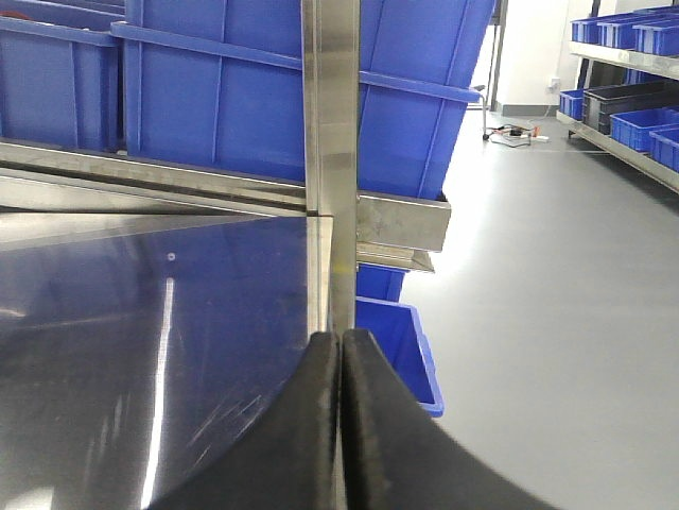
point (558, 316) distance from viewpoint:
194.3 centimetres
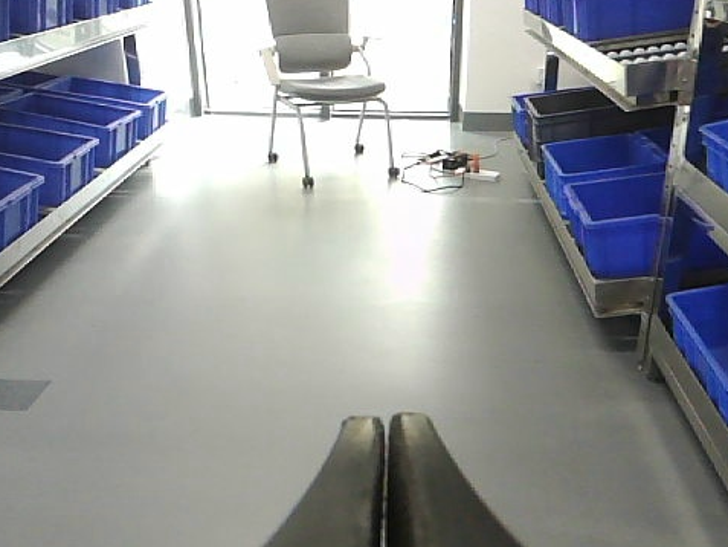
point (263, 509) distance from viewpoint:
152.3 centimetres
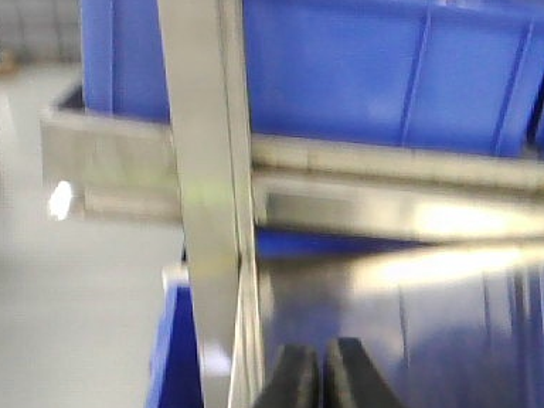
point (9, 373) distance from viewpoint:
174.4 centimetres
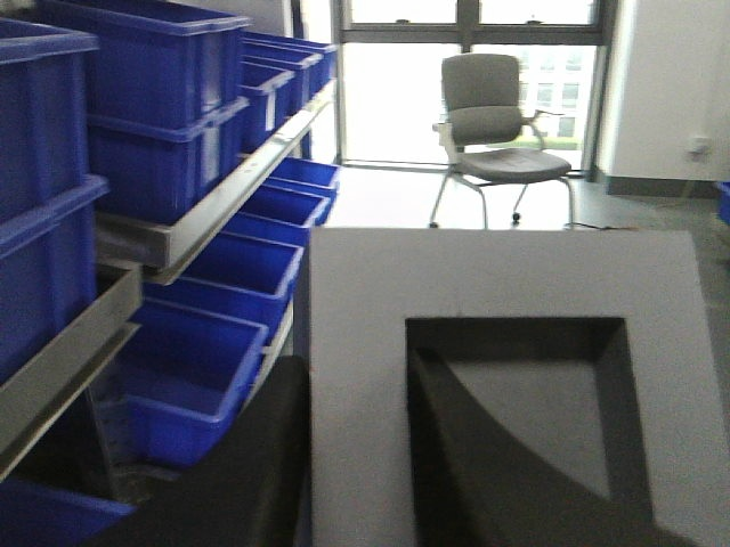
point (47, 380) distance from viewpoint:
62.1 centimetres
